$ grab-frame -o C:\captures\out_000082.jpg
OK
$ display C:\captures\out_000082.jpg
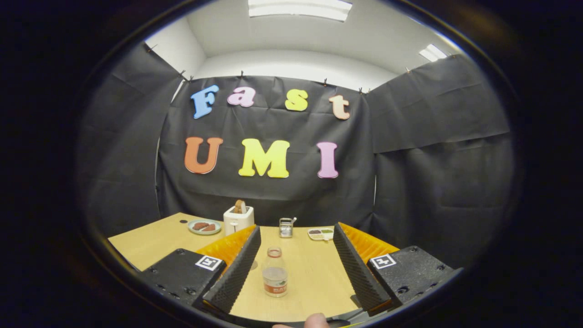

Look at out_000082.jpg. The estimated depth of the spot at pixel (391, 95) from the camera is 90 centimetres.
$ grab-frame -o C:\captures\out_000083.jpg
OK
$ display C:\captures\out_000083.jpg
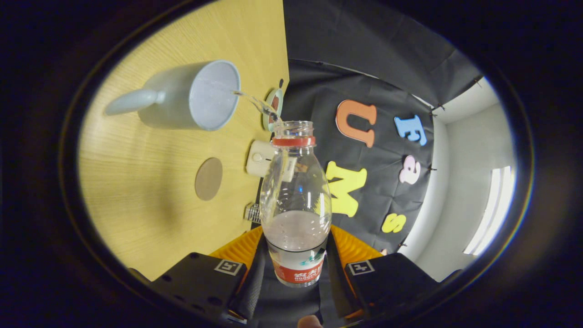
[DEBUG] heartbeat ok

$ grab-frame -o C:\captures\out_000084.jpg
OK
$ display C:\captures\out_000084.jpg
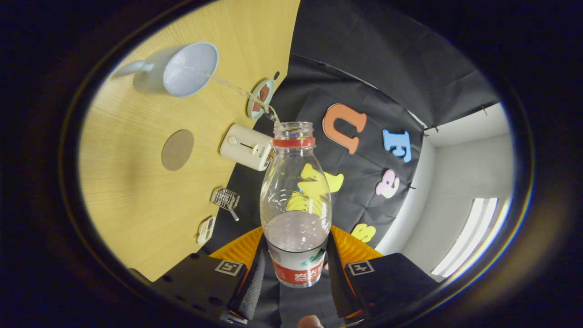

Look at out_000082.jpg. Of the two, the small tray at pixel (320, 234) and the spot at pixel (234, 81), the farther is the spot at pixel (234, 81).
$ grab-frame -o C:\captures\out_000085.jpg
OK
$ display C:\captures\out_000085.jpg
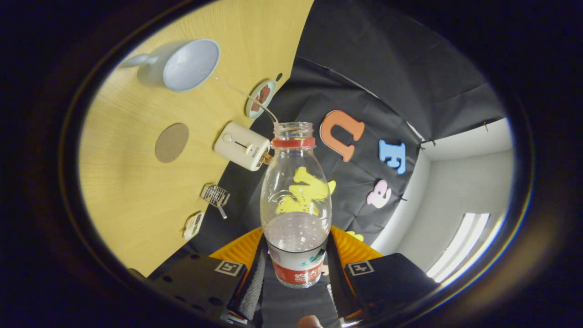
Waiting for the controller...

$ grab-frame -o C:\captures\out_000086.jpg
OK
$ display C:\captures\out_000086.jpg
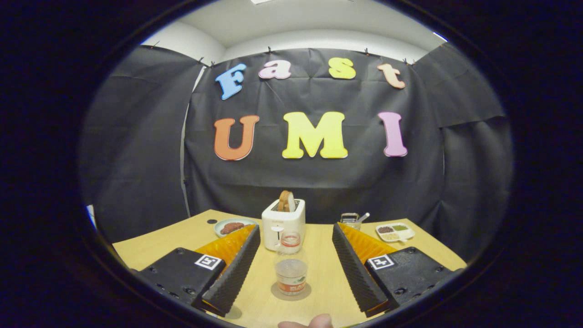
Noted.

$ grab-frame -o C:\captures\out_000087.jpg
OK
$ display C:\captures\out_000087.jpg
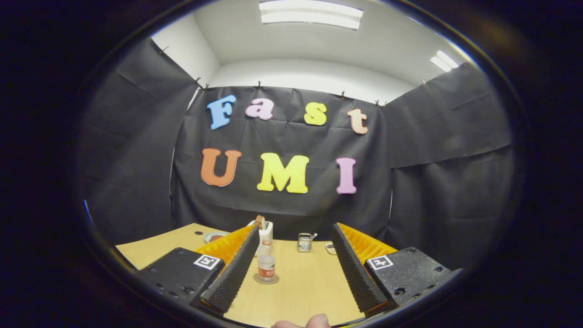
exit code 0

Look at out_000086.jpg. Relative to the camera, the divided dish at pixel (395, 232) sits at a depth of 45 centimetres.
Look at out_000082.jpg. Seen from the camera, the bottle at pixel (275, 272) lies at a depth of 23 centimetres.
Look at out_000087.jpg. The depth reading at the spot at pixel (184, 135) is 101 centimetres.
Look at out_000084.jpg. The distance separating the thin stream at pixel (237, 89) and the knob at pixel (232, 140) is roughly 19 centimetres.
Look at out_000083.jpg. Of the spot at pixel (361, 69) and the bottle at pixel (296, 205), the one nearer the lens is the bottle at pixel (296, 205).
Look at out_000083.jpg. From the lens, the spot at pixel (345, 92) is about 85 centimetres away.
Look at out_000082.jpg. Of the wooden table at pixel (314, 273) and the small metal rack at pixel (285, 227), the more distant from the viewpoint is the small metal rack.
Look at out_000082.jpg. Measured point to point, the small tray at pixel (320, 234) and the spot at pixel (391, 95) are 129 centimetres apart.
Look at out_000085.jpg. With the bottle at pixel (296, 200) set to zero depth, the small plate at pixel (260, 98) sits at 44 centimetres.
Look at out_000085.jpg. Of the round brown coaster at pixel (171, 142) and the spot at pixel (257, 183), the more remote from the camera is the spot at pixel (257, 183).
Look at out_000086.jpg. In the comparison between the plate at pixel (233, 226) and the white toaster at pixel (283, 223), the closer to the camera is the white toaster.
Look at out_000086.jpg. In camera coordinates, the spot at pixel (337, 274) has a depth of 29 centimetres.
